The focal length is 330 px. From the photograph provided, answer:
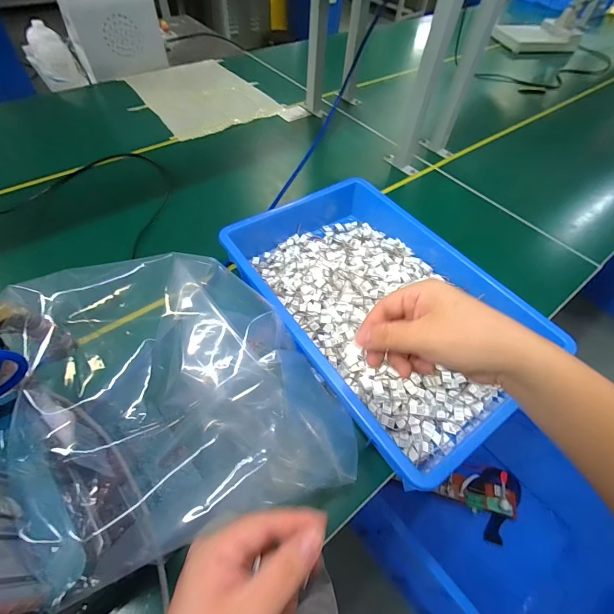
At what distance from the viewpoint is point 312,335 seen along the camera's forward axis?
0.48 metres

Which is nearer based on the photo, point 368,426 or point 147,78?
point 368,426

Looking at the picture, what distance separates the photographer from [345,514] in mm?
367

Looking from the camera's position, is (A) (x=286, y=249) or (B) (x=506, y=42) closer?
(A) (x=286, y=249)

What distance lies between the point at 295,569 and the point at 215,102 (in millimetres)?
1031

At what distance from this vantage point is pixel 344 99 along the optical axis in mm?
936

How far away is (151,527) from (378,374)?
0.977ft

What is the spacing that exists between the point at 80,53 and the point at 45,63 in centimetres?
13.0

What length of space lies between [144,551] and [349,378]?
0.920 feet

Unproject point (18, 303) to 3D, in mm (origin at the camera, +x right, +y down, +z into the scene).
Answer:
(-218, -3, 249)

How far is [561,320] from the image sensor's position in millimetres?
1646

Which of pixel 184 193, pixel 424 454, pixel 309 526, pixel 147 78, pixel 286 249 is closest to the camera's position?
pixel 309 526

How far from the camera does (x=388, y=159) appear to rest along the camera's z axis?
2.607 ft

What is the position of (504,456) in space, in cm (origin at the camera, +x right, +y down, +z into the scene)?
(53.7, 40.8, 90.0)

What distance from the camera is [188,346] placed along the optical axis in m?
0.37

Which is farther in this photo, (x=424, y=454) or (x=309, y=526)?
(x=424, y=454)

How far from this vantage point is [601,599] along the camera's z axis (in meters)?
0.62

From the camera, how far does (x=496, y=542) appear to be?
0.80m

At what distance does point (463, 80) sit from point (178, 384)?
80.1 centimetres

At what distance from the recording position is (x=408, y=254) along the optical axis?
55.7cm

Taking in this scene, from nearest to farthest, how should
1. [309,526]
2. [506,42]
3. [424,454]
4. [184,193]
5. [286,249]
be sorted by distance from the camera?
[309,526] < [424,454] < [286,249] < [184,193] < [506,42]

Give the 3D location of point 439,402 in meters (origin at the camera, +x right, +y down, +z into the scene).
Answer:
(0.171, 0.124, 0.427)

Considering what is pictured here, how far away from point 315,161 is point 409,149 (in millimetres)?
247
